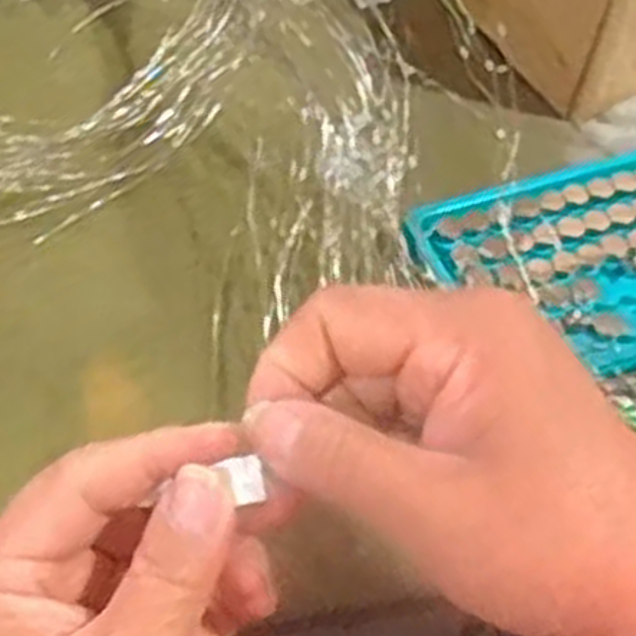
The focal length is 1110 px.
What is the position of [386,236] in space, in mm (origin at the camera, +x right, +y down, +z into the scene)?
(26, -32, 446)

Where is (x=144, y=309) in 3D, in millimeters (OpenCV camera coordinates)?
(-73, -4, 459)

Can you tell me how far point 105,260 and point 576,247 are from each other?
0.20m

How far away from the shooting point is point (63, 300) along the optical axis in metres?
0.46

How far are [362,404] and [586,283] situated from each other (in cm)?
18.6

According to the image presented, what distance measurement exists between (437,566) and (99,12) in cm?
40.5

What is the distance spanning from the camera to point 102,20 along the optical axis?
1.867 feet

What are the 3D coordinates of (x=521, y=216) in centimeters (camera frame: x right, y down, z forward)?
(8.3, -4.2, 47.8)

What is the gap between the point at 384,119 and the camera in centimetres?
46.5

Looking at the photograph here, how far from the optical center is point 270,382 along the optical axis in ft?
0.98

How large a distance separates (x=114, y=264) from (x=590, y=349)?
19.7cm

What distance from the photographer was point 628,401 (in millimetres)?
407

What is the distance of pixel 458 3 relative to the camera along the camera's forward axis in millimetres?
577

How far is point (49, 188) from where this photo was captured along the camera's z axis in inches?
17.69

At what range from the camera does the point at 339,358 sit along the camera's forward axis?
0.975 ft

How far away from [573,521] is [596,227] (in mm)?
231

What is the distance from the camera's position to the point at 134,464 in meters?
0.29

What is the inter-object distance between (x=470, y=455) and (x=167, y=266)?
23.0cm
